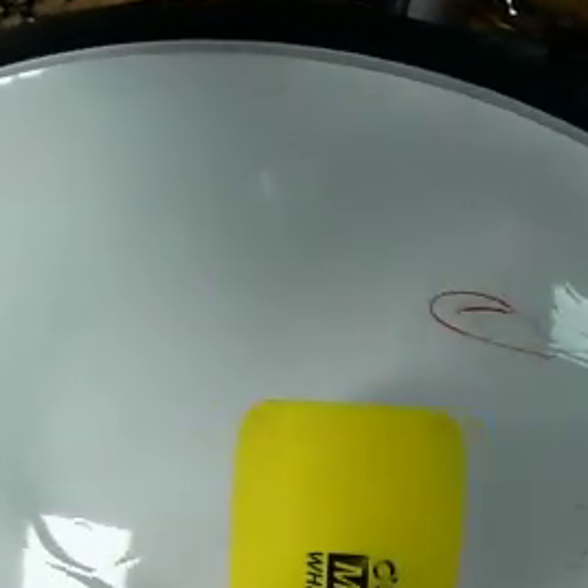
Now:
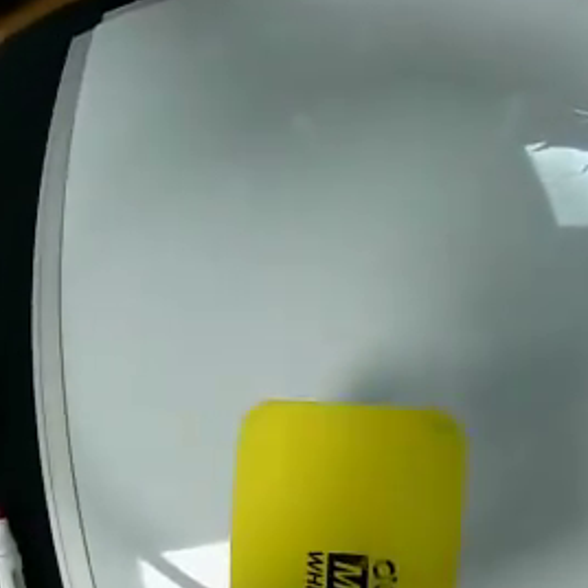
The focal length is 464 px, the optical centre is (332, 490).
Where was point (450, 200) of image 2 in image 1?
[37, 457]
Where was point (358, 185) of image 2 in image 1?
out of view
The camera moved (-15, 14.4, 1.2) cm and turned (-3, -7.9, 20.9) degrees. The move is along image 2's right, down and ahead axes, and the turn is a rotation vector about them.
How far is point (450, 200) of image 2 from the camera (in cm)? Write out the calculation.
Match in image 1: (37, 457)
Lens distortion: too large to triangulate
Estimated depth ≈ 16.9 cm
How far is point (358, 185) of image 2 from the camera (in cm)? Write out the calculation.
Match in image 1: out of view, so can't triangulate
Estimated depth ≈ 17.0 cm
